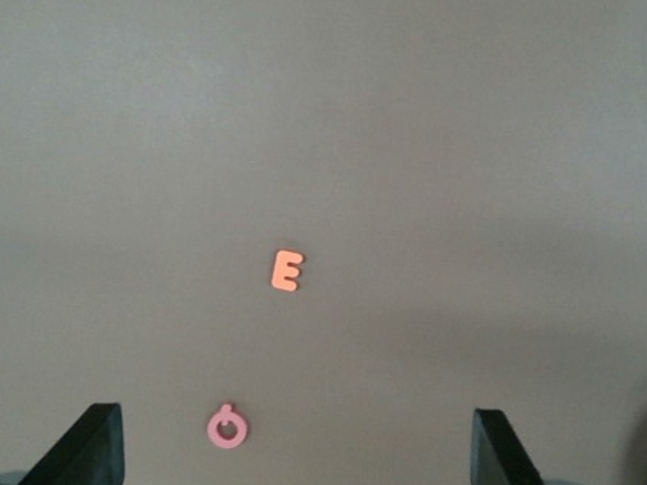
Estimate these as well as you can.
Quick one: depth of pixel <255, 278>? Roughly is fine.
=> 50 cm.
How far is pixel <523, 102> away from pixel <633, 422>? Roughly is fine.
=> 29 cm.
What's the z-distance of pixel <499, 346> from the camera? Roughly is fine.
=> 50 cm.
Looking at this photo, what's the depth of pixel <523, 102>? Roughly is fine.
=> 47 cm.
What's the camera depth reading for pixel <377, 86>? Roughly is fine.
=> 47 cm.
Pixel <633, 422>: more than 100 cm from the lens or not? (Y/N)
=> N.
